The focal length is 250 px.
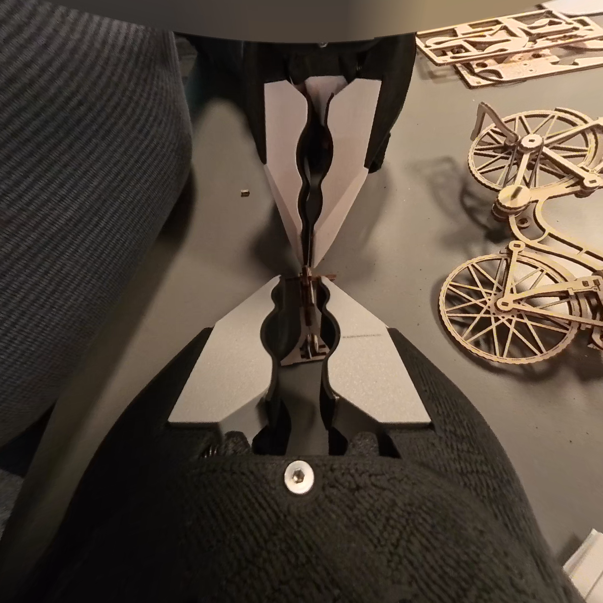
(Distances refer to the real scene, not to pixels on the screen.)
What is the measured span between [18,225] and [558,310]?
0.903 ft

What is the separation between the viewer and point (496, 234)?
17.9cm

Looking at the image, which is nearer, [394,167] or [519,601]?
[519,601]

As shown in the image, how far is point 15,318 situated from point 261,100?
0.523 feet

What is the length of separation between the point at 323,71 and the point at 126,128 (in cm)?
11.2

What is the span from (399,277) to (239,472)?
0.153 meters

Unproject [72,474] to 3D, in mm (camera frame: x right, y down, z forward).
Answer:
(-124, 93, 136)

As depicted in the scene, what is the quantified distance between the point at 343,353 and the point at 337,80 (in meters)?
0.158

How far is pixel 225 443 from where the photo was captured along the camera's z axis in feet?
0.193

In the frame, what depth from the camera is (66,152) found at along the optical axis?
11.4cm

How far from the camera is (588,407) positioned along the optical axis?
0.435 feet

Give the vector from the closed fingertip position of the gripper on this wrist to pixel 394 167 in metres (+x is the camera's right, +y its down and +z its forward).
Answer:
(0.079, -0.099, 0.060)

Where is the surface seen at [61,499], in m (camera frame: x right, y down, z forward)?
(-0.125, 0.103, 0.132)

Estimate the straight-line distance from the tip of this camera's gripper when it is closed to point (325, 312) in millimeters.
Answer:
54

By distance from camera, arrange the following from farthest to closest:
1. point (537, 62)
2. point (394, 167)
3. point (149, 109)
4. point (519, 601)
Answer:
point (537, 62), point (394, 167), point (149, 109), point (519, 601)

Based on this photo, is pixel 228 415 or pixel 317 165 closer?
pixel 228 415

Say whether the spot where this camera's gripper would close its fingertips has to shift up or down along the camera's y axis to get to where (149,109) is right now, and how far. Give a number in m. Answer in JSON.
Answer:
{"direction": "up", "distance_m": 0.099}

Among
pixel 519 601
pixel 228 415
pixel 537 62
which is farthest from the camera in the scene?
pixel 537 62

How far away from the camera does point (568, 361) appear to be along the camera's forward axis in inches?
5.59

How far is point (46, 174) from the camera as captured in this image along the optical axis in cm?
10.9

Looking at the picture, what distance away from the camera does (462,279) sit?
0.167 metres

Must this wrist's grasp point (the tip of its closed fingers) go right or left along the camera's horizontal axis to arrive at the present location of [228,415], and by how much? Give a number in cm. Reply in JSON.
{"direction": "left", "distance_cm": 1.9}

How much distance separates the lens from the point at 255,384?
0.242ft

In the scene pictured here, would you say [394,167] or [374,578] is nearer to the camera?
[374,578]

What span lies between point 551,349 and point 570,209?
0.399 feet

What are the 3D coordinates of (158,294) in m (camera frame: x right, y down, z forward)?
(-0.101, -0.005, 0.179)

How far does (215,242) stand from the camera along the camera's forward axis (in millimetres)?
194
